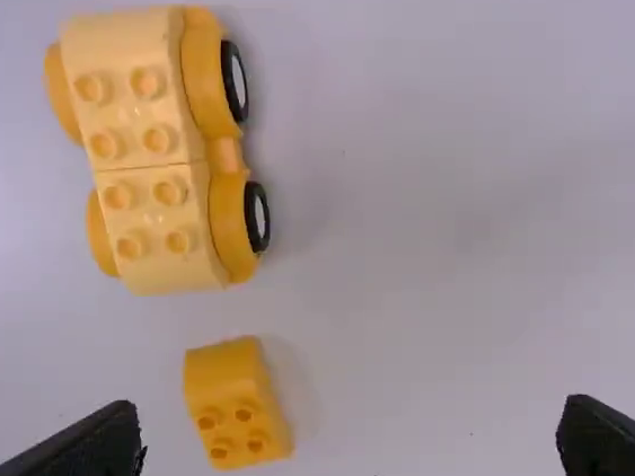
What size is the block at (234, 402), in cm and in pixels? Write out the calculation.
Actual size ≈ 5.5 cm
Edges: (218, 344), (251, 465)
Apparent size = sqrt((251 - 218)^2 + (465 - 344)^2) = 125 px
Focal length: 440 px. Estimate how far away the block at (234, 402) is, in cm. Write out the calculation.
Distance = focal length * actual size / apparent size = 440 * 5.5 / 125 = 19.4 cm
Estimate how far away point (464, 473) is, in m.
0.22
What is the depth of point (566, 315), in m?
0.20
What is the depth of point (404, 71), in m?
0.16
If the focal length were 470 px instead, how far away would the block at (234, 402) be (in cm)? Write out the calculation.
Distance = focal length * actual size / apparent size = 470 * 5.5 / 125 = 20.7 cm
